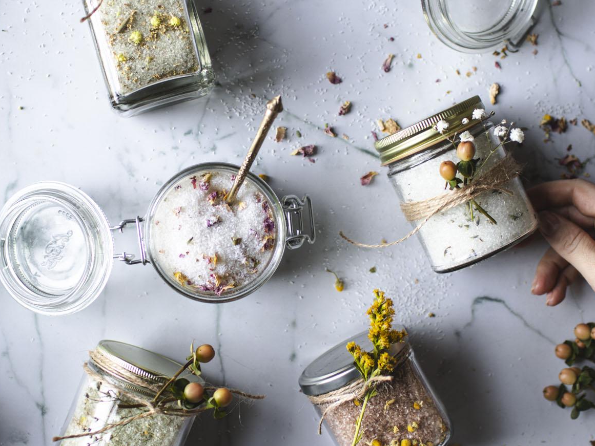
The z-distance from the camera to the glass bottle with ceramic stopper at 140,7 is 58.1 centimeters.
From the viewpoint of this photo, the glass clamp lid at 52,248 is 62.4 centimeters away.
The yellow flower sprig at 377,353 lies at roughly 57.0 centimeters from the camera.
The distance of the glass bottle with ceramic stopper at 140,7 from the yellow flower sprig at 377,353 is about 26.6 centimeters.
